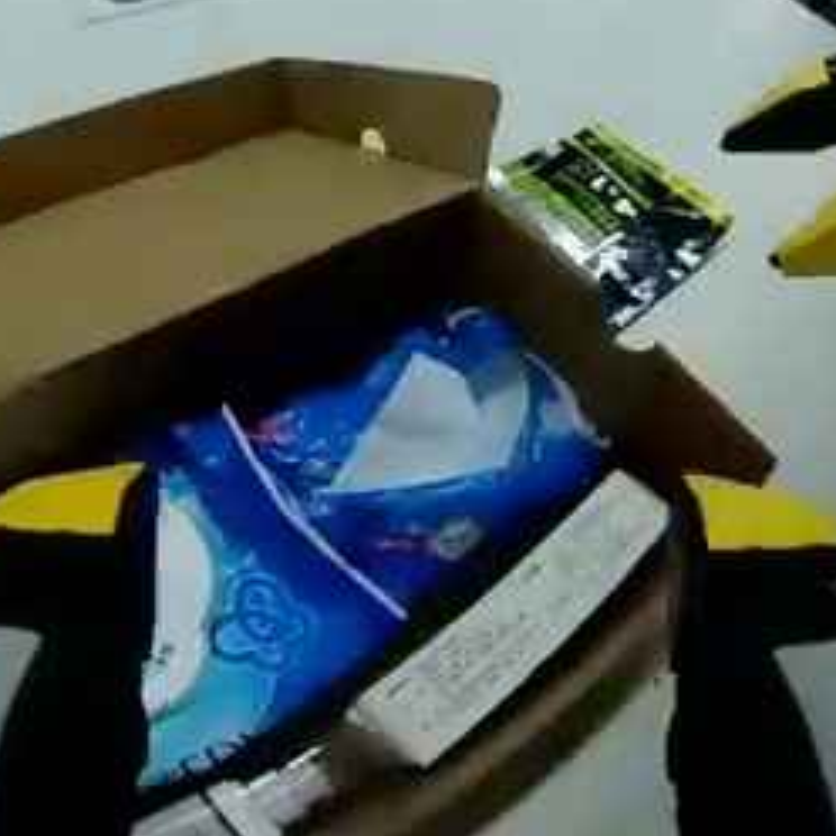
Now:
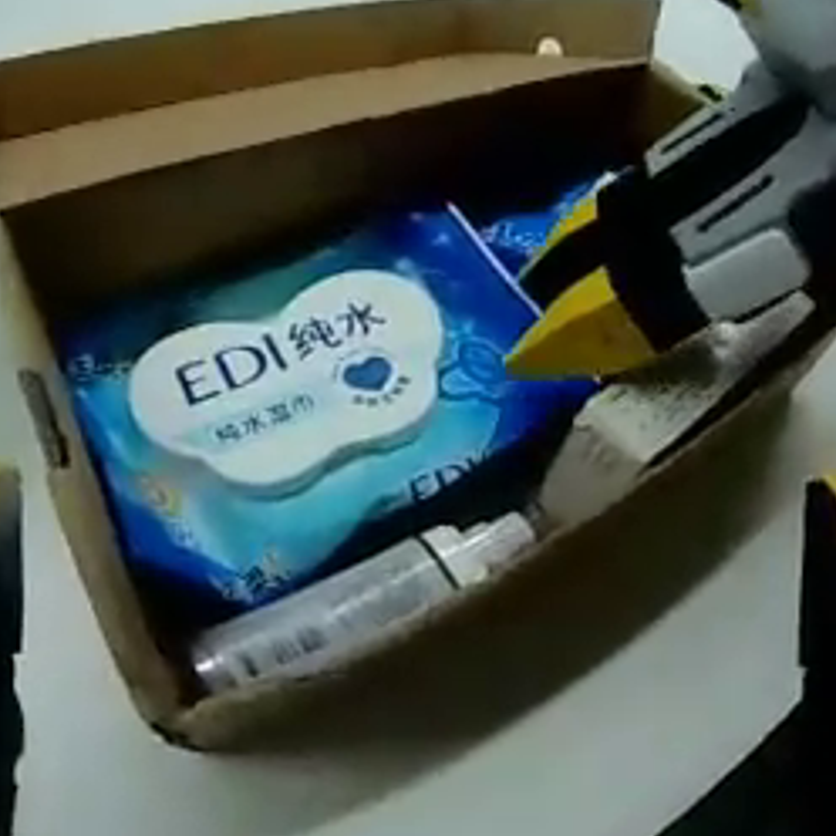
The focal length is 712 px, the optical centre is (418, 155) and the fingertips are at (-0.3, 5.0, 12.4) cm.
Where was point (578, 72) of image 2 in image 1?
[383, 223]
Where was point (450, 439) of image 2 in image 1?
[221, 711]
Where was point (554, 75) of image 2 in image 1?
[349, 235]
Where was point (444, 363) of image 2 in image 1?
[218, 614]
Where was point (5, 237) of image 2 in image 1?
out of view
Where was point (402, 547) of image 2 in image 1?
[184, 804]
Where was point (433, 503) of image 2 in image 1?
[208, 776]
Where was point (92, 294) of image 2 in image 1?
out of view
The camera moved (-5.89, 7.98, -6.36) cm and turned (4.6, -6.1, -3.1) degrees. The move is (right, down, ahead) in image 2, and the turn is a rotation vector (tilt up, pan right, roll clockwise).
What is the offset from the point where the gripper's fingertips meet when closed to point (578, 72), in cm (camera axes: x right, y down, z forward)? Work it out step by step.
Same point in image 1: (383, 223)
Lens distortion: small
Corrected for the turn = (383, 223) rotated by (-4.6, 6.1, 3.1) degrees = (454, 281)
Disparity in y = 281 - 72 = 209 px
Pixels from centre = 281 - 155 = 126 px
Depth = (focal length × move down - pixels from centre × move ahead) / disparity = (712 × 7.98 - 126 × (-6.36)) / 209 = (5681.76 - (-801.36)) / 209 = 6483.12 / 209 = 31.0 cm
Right of the camera ≈ 7.1 cm
Down from the camera ≈ -3.7 cm
From the fingertips = (right, down, depth) - fingertips = (7.1, -3.7, 31.0) - (-0.3, 5.0, 12.4) = (7.4, -8.7, 18.6) cm
Is that point where the fingertips would close? no
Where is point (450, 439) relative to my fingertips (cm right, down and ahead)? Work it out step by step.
Same point in image 1: (221, 711)
Lens distortion: too large to triangulate
Depth by eye ≈ 20.9 cm
Right of the camera ≈ 1.0 cm
Down from the camera ≈ 8.8 cm
From the fingertips = (right, down, depth) - fingertips = (1.0, 8.8, 20.9) - (-0.3, 5.0, 12.4) = (1.3, 3.8, 8.5) cm
Is that point where the fingertips would close? no
